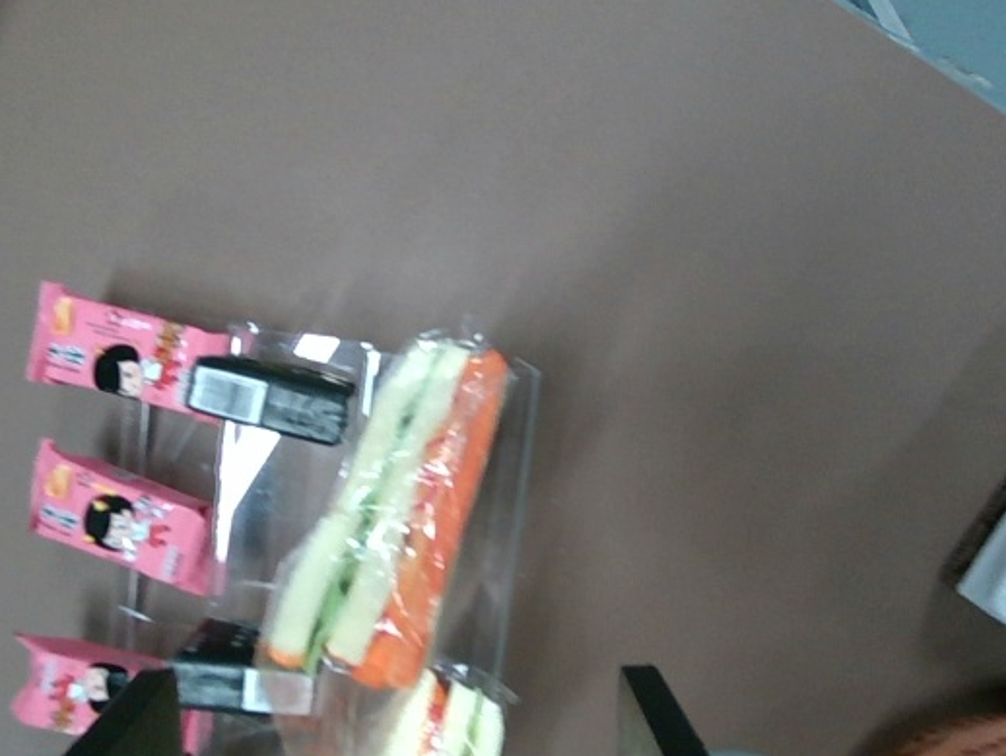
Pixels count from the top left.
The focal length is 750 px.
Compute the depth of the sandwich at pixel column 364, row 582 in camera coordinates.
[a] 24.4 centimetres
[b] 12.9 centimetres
a
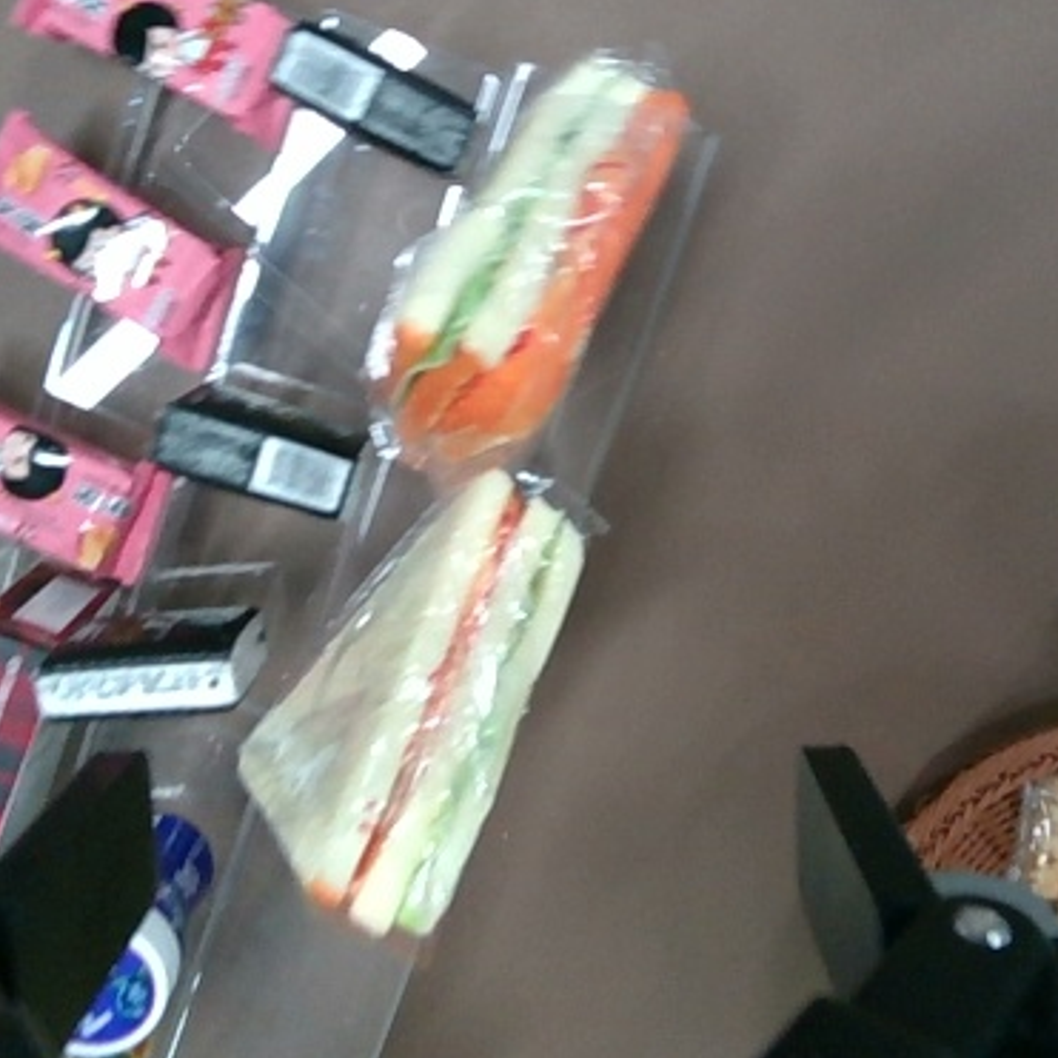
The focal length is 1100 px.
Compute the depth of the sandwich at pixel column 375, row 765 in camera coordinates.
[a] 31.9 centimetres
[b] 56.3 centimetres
a
